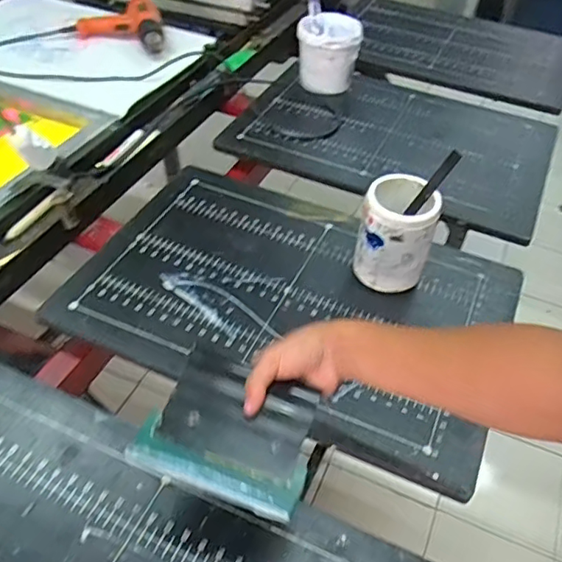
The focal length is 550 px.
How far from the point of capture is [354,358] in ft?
1.73

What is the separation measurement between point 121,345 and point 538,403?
0.52 m

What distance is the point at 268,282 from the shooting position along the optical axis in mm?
821

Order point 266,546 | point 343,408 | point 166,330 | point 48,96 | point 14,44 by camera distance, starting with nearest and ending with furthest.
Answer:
point 266,546
point 343,408
point 166,330
point 48,96
point 14,44

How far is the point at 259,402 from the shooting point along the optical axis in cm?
52.9

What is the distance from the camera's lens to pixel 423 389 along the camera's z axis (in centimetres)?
49.2

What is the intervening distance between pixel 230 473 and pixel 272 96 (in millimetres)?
934

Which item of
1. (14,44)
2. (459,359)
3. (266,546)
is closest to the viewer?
(459,359)

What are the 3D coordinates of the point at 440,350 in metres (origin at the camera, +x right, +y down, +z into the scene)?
(0.142, 0.061, 0.485)

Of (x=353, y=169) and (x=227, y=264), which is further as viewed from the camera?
(x=353, y=169)

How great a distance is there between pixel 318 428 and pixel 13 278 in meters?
0.50

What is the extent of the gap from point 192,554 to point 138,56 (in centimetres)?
116.7

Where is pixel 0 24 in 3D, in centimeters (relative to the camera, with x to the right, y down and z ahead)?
(-68.4, -62.4, 140.5)

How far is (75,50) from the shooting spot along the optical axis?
1.37 meters

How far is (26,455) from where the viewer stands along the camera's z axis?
0.62 meters

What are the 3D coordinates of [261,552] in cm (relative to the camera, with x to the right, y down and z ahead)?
(-1.9, 27.2, 54.6)

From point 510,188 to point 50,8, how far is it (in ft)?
4.03

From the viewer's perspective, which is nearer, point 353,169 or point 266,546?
point 266,546

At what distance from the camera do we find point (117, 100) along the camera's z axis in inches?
48.56

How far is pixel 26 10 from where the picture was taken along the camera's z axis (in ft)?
4.76

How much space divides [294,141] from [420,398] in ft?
2.42

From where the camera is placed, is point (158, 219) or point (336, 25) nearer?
point (158, 219)

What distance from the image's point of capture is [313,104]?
1.22m
